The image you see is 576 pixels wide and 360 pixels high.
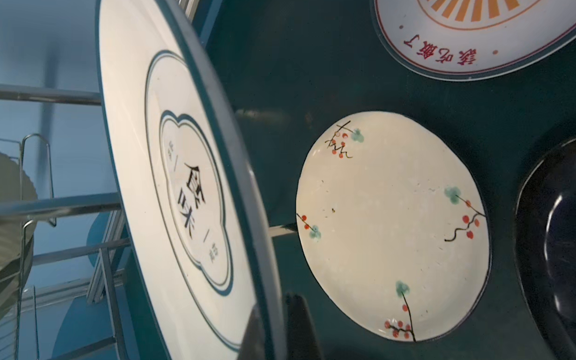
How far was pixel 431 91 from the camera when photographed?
279 millimetres

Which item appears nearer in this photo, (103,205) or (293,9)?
(103,205)

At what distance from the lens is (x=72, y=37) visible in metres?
0.442

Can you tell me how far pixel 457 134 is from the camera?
0.267 m

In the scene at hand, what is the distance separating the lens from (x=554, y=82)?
222 millimetres

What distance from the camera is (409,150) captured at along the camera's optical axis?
0.276 meters

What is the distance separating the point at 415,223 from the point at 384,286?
0.230ft

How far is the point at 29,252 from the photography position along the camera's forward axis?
300 mm

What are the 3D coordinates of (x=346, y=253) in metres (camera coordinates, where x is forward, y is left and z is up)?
(0.347, -0.060, -0.070)

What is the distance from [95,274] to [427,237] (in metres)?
0.916

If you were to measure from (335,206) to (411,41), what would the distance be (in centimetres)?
16.9

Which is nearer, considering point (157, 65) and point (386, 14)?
point (157, 65)

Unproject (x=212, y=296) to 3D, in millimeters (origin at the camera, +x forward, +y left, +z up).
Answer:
(147, 35, -49)

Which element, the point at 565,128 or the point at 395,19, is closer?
the point at 565,128

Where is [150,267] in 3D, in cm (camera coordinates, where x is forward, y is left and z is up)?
(20.1, 8.9, -5.1)

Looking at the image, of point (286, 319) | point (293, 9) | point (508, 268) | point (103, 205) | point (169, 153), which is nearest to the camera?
point (286, 319)

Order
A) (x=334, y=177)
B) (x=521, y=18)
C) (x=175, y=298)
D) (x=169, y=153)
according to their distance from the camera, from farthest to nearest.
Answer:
1. (x=334, y=177)
2. (x=521, y=18)
3. (x=175, y=298)
4. (x=169, y=153)

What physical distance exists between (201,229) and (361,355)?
0.280 metres

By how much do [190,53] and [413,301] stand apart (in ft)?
0.947

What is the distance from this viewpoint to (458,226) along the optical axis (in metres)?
0.258

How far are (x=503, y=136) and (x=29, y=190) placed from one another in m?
0.438

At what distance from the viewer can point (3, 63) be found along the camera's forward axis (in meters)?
0.419

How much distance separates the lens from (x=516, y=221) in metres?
0.234
